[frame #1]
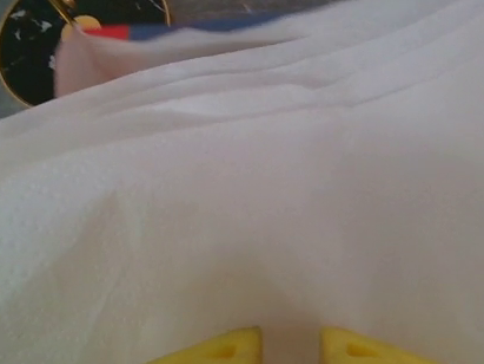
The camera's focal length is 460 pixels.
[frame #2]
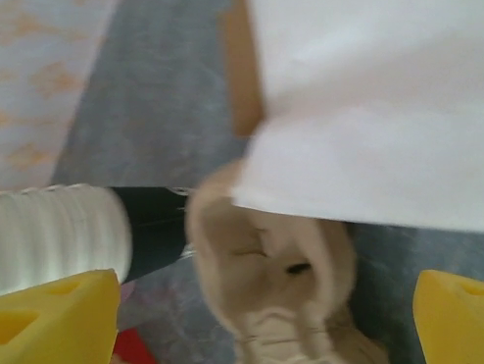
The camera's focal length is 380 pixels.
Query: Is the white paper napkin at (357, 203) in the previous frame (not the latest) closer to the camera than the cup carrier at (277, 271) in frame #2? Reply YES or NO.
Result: YES
